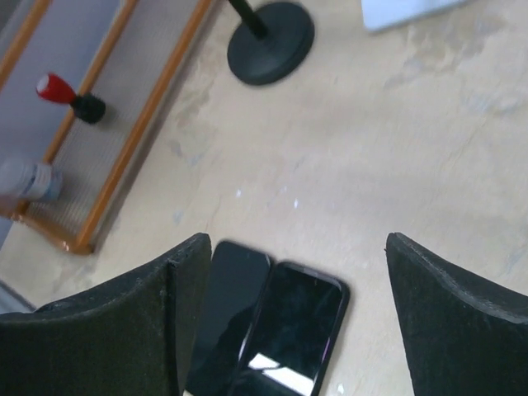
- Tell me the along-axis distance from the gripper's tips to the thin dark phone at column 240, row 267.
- 0.086 m
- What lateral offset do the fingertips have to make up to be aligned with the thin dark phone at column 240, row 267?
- Left by 0.058 m
